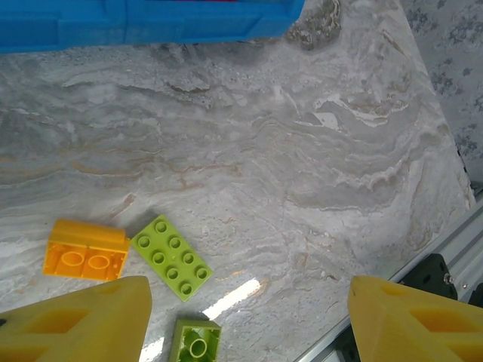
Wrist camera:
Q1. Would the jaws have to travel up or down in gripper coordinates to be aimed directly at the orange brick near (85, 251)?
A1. Down

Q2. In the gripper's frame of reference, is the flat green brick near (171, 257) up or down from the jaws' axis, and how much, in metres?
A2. 0.077m down

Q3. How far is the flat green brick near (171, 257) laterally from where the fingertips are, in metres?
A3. 0.058m left

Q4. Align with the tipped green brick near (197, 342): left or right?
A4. Left

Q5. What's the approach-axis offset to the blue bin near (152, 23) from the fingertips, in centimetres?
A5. 16.9cm

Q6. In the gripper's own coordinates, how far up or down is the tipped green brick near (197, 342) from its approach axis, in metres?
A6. 0.139m down

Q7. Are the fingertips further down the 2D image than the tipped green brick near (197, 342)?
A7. No

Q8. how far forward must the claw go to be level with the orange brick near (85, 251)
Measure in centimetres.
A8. 8.3cm

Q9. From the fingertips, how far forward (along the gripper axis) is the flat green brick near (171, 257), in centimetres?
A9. 10.8cm

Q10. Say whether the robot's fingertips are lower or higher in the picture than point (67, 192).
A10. Lower

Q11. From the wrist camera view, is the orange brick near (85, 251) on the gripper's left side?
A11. Yes

